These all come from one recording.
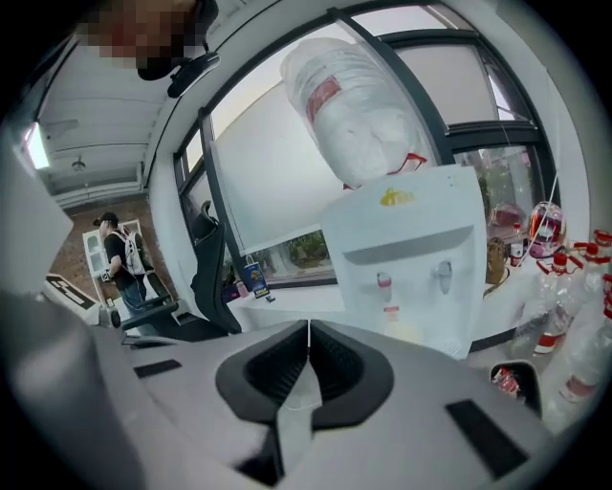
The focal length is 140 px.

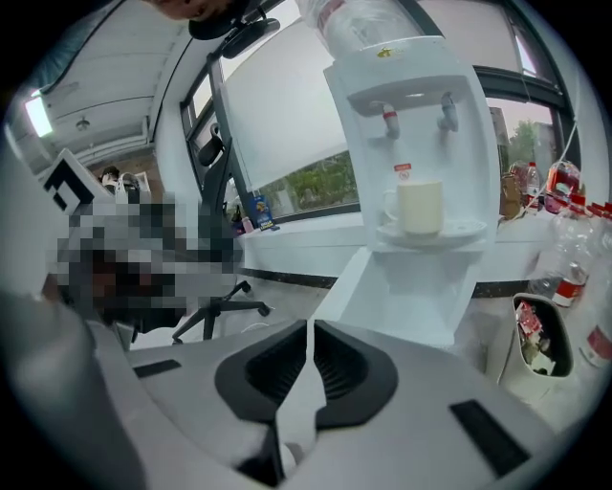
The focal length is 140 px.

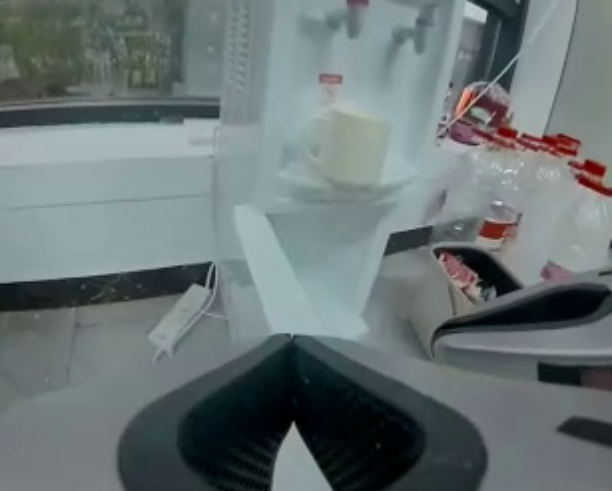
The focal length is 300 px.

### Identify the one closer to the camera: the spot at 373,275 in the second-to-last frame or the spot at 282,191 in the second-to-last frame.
the spot at 373,275 in the second-to-last frame

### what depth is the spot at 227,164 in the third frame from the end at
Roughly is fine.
116 cm

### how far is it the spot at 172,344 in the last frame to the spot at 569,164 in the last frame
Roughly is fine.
119 cm

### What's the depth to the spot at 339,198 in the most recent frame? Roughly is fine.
42 cm

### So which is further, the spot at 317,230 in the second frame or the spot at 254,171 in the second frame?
the spot at 254,171 in the second frame

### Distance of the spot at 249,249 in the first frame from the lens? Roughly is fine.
133 cm

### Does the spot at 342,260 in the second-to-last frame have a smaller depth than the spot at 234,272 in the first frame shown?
yes

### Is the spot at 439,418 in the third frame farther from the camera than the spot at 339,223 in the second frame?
no

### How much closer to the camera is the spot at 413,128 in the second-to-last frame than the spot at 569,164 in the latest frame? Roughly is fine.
54 cm

